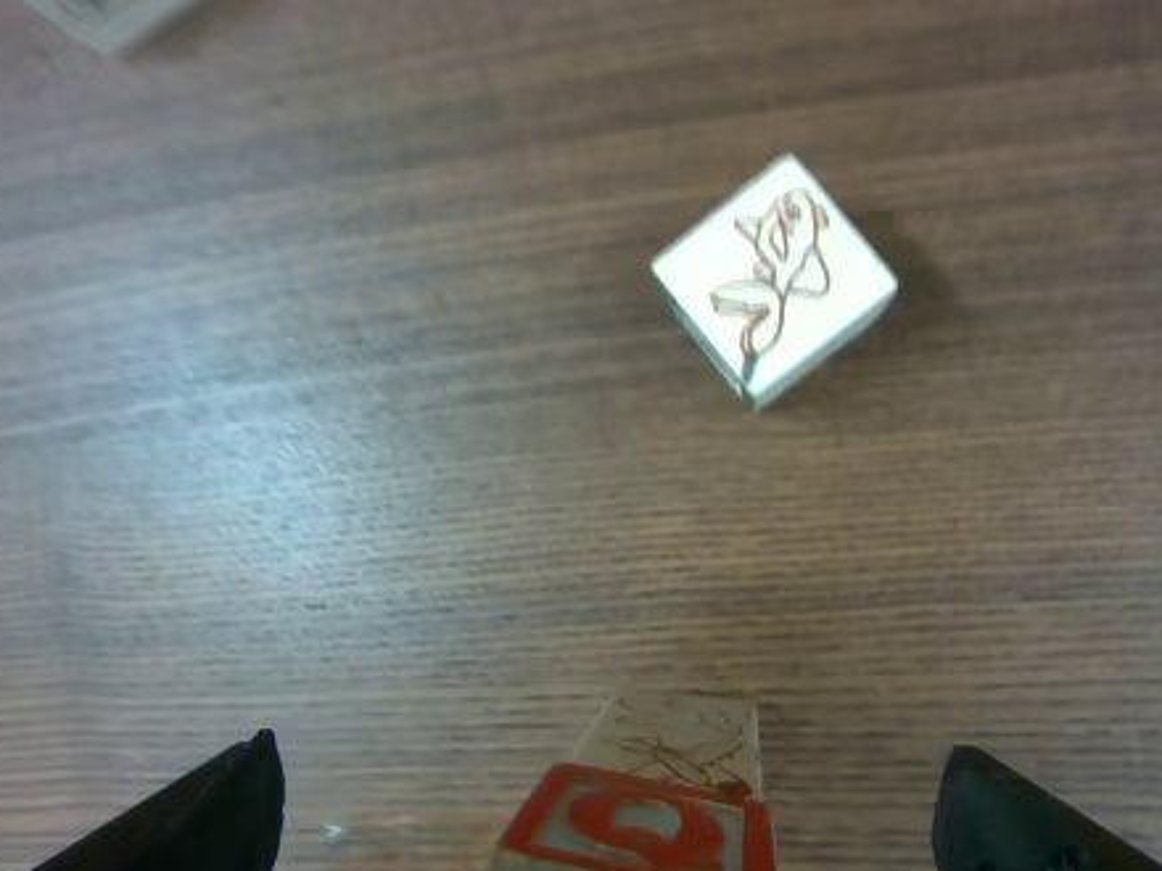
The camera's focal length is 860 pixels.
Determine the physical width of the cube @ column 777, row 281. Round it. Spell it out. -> Three centimetres.
